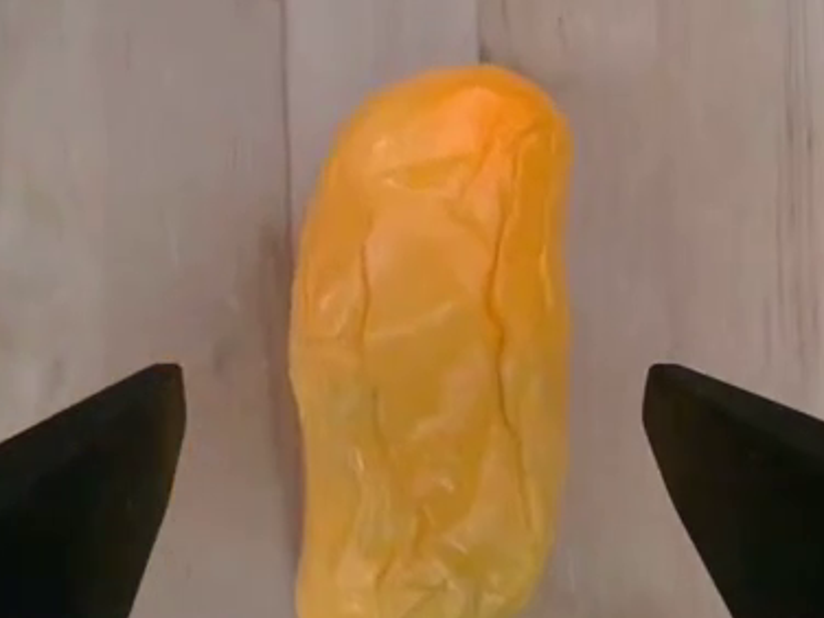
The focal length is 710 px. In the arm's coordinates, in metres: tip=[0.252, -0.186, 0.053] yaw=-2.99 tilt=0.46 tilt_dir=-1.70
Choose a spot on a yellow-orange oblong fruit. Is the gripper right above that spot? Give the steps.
Yellow-orange oblong fruit: pixel (432, 452)
Going straight down, the gripper lands at: (404, 395)
Offset right in the image ≈ 0.006 m
Offset up in the image ≈ -0.010 m
Image right, in the arm's axes = (cos(yaw), sin(yaw)) = (cos(-2.99), sin(-2.99)) = (-0.989, -0.151)
Image up, in the arm's axes = (-sin(yaw), cos(yaw)) = (0.151, -0.989)
Move = offset right × image right + offset up × image up = 0.006 × (-0.989, -0.151) + (-0.010) × (0.151, -0.989) = (-0.007, 0.009) m
Target = tip + move = (0.252, -0.186) + (-0.007, 0.009) = (0.245, -0.177) m
Distance to move = √((-0.007)² + 0.009²) = 0.011 m
Lined up (within 0.02 m)? 0.011 < 0.02, so yes
